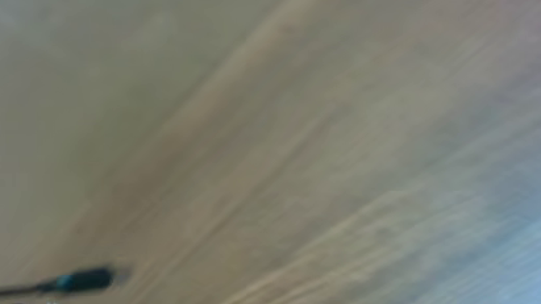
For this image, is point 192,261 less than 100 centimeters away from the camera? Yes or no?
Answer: yes
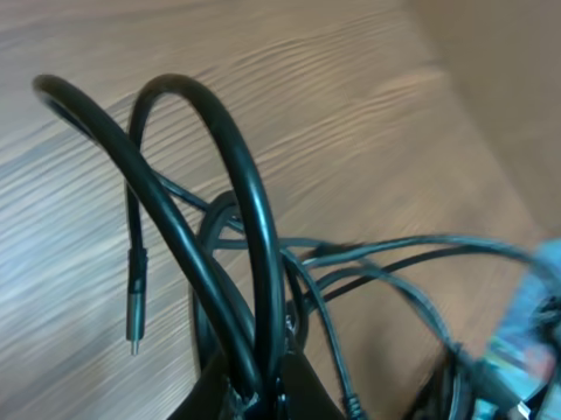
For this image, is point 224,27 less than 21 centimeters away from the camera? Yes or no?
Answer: no
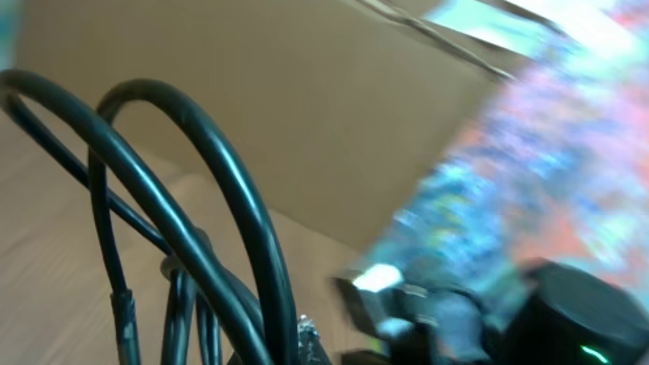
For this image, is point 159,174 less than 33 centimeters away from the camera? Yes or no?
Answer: no
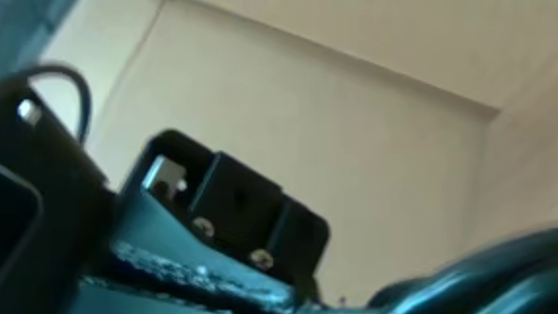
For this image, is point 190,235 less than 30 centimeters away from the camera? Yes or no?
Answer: yes
